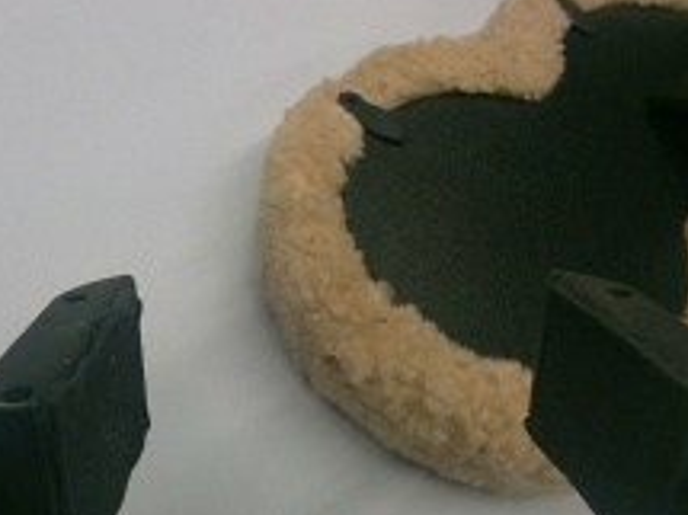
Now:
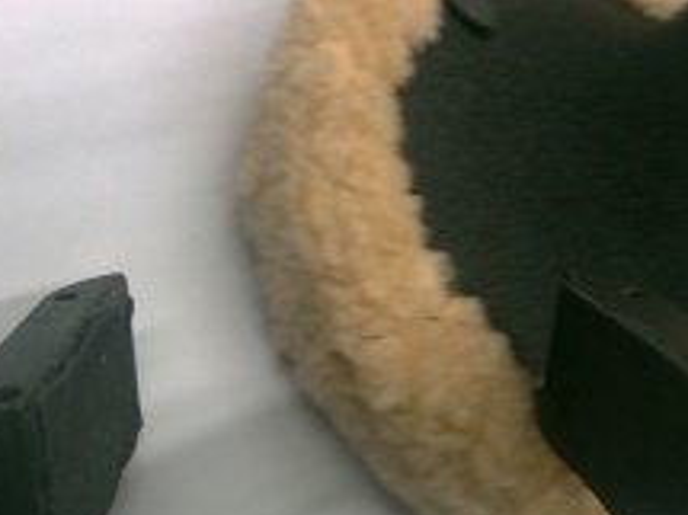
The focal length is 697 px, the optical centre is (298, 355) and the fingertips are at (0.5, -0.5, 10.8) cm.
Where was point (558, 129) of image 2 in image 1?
[464, 188]
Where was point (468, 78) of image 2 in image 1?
[391, 172]
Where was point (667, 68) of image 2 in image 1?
[549, 130]
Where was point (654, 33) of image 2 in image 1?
[533, 111]
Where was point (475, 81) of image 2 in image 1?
[396, 173]
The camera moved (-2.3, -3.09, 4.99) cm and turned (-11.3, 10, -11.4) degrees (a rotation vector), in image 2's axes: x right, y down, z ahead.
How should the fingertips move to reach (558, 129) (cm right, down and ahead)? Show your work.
Same point in image 1: (464, 188)
Lens distortion: small
Without the rotation = (464, 188) rotated by (11.3, -10, 11.4) degrees = (391, 68)
Disparity in x = 391 − 558 = -167 px
Pixels from centre = 391 − 298 = 93 px
Depth = (focal length × move right − pixels from centre × move ahead) / disparity = (697 × (-2.3) − 93 × 4.99) / (-167) = (-1603.1 − 464.07) / (-167) = -2067.17 / (-167) = 12.4 cm
Right of the camera = (x − centre x) × depth / focal length = (558 − 298) × 12.4 / 697 = 4.6 cm
Down from the camera = (y − centre y) × depth / focal length = (129 − 355) × 12.4 / 697 = -4.0 cm
Offset = (right, down, depth) − fingertips = (4.6, -4.0, 12.4) − (0.5, -0.5, 10.8) = (4.1, -3.5, 1.6) cm
Between the fingers? no
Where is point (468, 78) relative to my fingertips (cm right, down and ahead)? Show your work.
Same point in image 1: (391, 172)
Lens distortion: small
Without the rotation = (391, 172) rotated by (11.3, -10, 11.4) degrees = (322, 31)
Disparity in x = 322 − 468 = -146 px
Pixels from centre = 322 − 298 = 24 px
Depth = (focal length × move right − pixels from centre × move ahead) / disparity = (697 × (-2.3) − 24 × 4.99) / (-146) = (-1603.1 − 119.76) / (-146) = -1722.86 / (-146) = 11.8 cm
Right of the camera = (x − centre x) × depth / focal length = (468 − 298) × 11.8 / 697 = 2.9 cm
Down from the camera = (y − centre y) × depth / focal length = (78 − 355) × 11.8 / 697 = -4.7 cm
Offset = (right, down, depth) − fingertips = (2.9, -4.7, 11.8) − (0.5, -0.5, 10.8) = (2.4, -4.2, 1.0) cm
Between the fingers? no
